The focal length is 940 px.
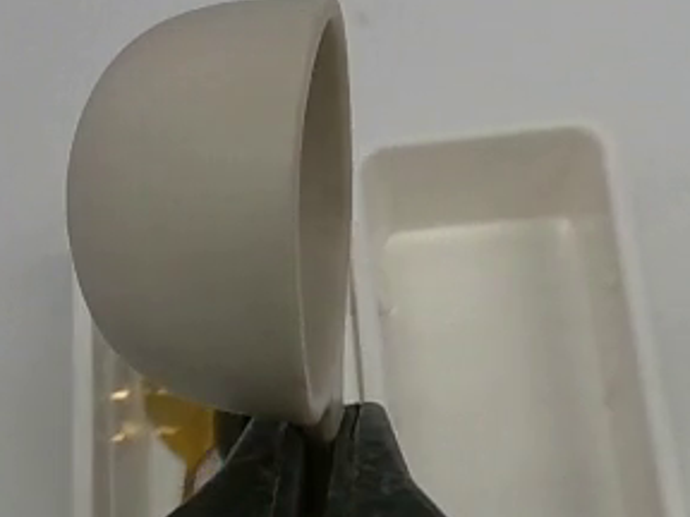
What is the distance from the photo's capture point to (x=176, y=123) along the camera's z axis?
0.11 metres

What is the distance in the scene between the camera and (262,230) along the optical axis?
103mm

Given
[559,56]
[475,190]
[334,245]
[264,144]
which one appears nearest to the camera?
[264,144]

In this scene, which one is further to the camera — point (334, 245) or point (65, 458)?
point (65, 458)

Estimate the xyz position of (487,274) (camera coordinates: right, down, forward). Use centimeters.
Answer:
(5.7, 0.7, 37.6)

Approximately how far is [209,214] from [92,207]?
0.049 feet

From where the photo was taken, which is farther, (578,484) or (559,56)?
(559,56)

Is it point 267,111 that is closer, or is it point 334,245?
point 267,111

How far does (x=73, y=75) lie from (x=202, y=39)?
351 millimetres

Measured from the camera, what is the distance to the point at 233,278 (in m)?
0.10

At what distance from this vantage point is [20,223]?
0.42m

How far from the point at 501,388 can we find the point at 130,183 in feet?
0.89

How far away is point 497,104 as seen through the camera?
41.0 centimetres

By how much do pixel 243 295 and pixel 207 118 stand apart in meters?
0.02

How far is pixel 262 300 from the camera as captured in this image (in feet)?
0.34

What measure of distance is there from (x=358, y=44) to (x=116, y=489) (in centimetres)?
22.3

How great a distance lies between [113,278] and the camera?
0.11m

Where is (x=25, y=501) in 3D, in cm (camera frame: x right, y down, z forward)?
(-12.6, 9.6, 36.6)

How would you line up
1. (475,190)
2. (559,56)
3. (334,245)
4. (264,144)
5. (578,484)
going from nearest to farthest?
(264,144)
(334,245)
(578,484)
(475,190)
(559,56)

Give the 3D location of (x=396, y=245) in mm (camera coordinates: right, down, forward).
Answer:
(21, -5, 384)

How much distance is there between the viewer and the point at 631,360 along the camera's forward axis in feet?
1.00

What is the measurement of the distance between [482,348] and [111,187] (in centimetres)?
27.3

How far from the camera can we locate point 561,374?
357mm
